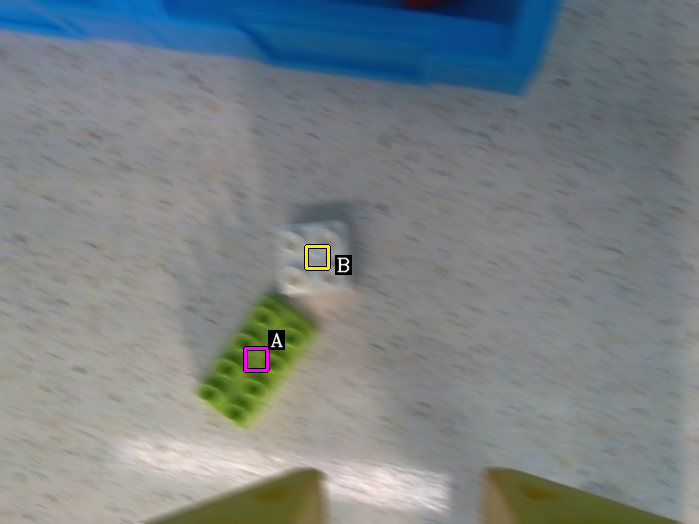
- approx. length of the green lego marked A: 64 mm
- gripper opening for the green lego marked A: 31 mm
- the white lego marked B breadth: 32 mm
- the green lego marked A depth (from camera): 244 mm
